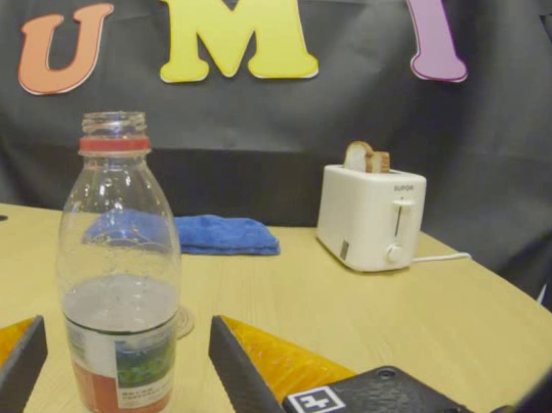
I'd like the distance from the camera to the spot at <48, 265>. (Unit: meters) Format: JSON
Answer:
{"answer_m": 0.390}
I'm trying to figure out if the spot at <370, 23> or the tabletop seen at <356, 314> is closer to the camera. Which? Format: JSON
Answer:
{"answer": "tabletop seen at <356, 314>"}
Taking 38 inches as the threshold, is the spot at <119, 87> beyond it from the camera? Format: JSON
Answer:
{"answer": false}
